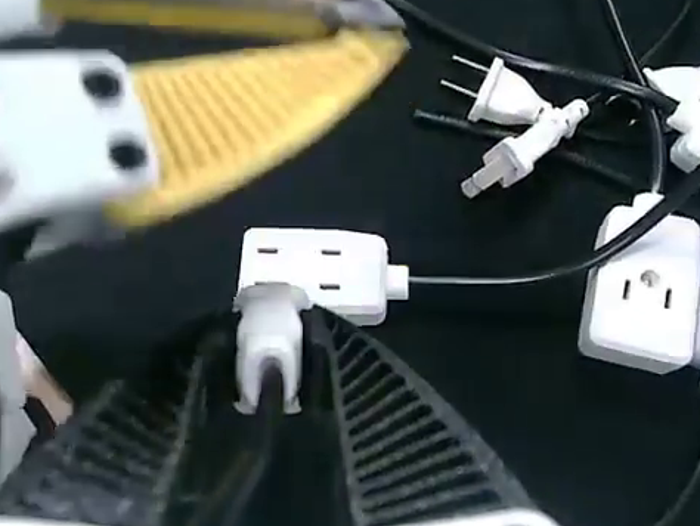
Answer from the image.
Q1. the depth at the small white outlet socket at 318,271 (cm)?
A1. 21.4 centimeters

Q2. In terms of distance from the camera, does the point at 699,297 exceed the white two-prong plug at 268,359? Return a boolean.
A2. true

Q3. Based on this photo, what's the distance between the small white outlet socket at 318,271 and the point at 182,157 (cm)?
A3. 12.0 centimeters

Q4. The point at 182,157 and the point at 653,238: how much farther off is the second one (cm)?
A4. 11.9 centimeters

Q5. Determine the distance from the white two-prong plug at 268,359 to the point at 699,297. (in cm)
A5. 14.9 centimeters

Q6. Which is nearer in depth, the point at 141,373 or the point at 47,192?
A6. the point at 47,192

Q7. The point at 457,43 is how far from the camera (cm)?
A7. 26.4 centimeters

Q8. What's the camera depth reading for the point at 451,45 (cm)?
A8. 26.4 centimeters

